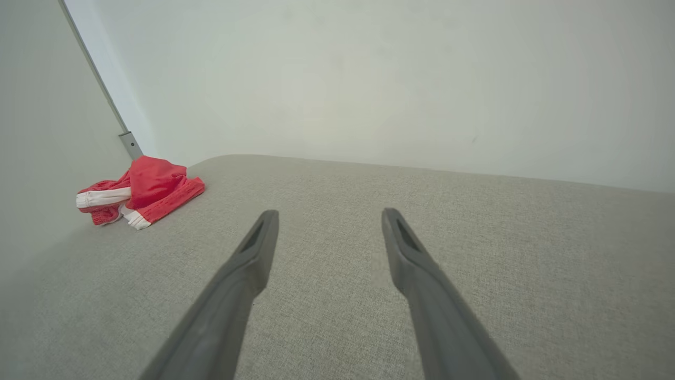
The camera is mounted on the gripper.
1. what is distance of point (381, 129) to the camera
57.6 centimeters.
2. what is distance of point (71, 336) to the camera
23.7 centimeters.
3. what is distance of the garment at (143, 192) to the camera
40.9 centimeters.
4. what is distance of point (581, 157) to the camera
42.9 centimeters.
5. what is distance of point (625, 265) to the camera
19.6 centimeters.
6. what is distance of point (569, 322) to the camera
16.8 centimeters.
7. depth from camera for point (600, 146)
40.9 centimeters.
8. Depth reading at point (138, 42)?
80.1 centimeters.
